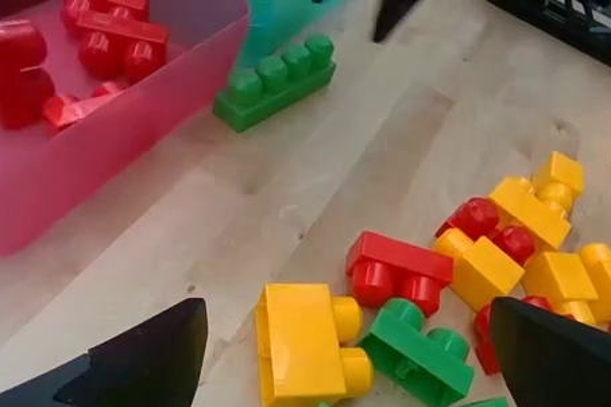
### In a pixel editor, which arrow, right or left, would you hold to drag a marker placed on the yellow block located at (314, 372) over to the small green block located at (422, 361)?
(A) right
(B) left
(A) right

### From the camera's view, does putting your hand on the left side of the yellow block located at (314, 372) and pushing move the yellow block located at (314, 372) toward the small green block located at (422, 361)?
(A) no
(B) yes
(B) yes

